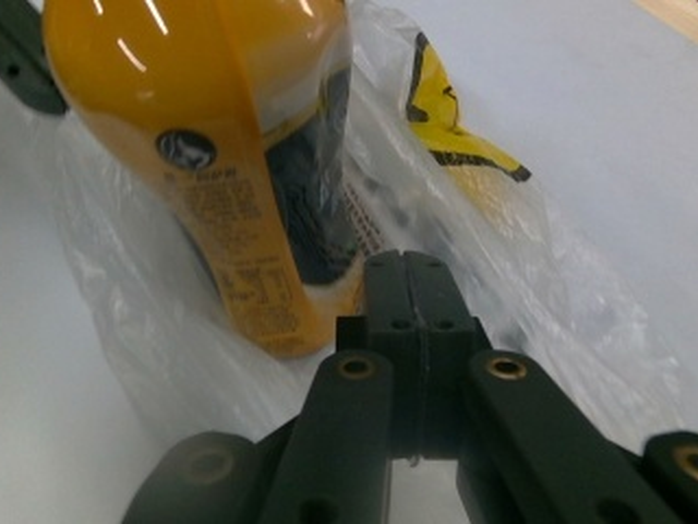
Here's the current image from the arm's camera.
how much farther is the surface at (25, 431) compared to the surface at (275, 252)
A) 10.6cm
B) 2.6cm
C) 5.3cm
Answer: C)
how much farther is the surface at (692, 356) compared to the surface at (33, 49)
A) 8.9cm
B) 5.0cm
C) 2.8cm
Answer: C)
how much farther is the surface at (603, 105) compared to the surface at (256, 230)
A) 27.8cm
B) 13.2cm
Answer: B)
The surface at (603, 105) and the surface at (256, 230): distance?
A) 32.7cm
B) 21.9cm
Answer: B)
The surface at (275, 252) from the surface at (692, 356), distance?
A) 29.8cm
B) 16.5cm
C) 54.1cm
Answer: B)
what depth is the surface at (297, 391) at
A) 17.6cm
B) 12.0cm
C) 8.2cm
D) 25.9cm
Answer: A)
